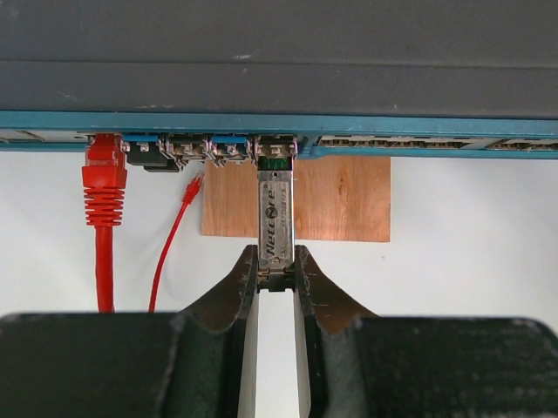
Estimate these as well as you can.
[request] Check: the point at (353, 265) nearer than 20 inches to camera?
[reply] Yes
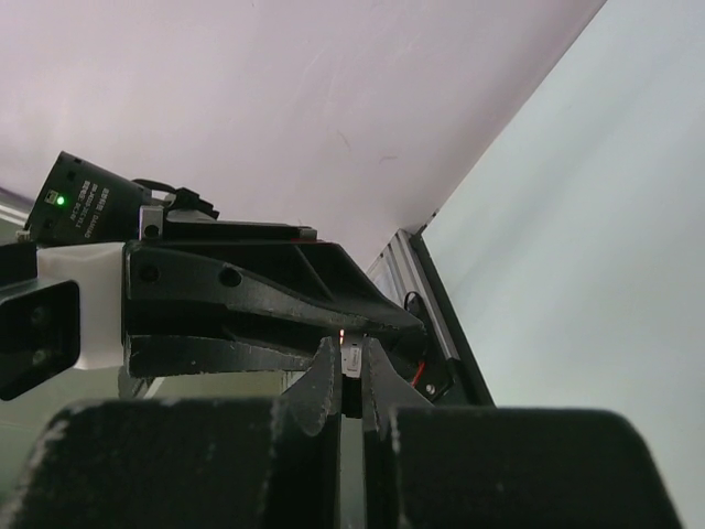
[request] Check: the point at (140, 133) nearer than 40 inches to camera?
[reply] Yes
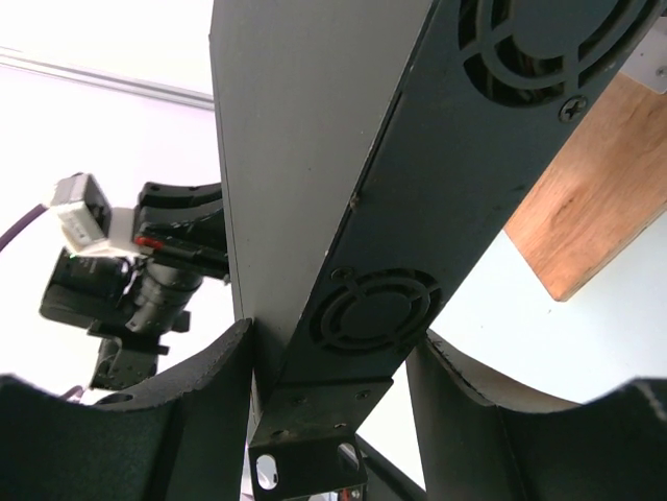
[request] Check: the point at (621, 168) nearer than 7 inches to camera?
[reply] No
